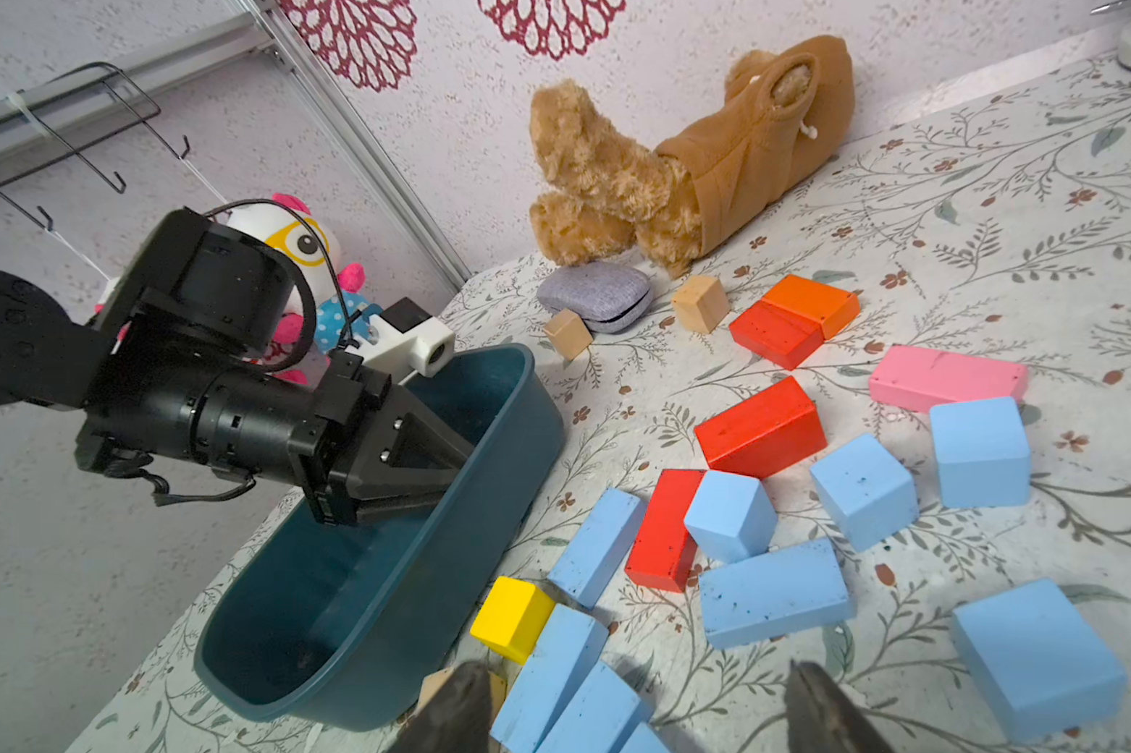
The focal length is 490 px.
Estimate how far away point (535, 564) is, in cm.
30.0
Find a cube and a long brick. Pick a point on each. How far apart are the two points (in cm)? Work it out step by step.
Cube: pixel (864, 490), depth: about 19.9 cm
Long brick: pixel (772, 592), depth: about 20.4 cm
Offset in the image plane: about 5.4 cm
Depth offset = 20.4 - 19.9 = 0.5 cm
Straight-line distance = sqrt(offset in the image plane^2 + depth offset^2) = sqrt(5.4^2 + 0.5^2) = 5.4 cm
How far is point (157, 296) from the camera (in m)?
0.25
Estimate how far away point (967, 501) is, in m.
0.20
